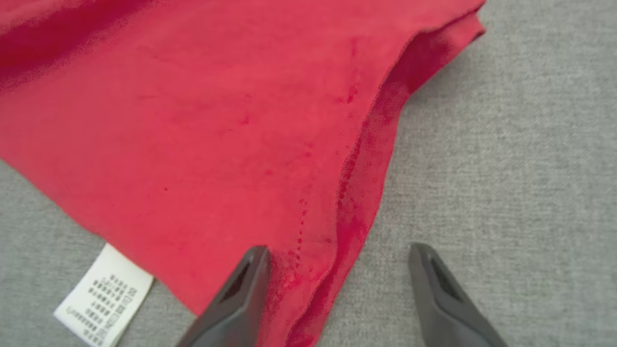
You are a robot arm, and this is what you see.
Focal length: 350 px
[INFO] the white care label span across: 3.0 cm
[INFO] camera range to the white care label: 11.8 cm
